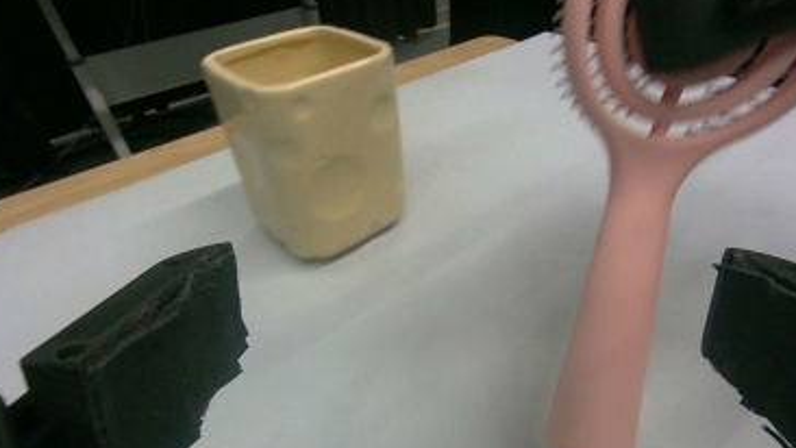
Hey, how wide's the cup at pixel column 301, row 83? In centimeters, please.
9.2
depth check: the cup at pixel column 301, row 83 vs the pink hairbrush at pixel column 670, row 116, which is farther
cup
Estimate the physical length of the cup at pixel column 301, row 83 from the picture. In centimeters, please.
13.4
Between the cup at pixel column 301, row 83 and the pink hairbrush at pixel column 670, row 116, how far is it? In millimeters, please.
160
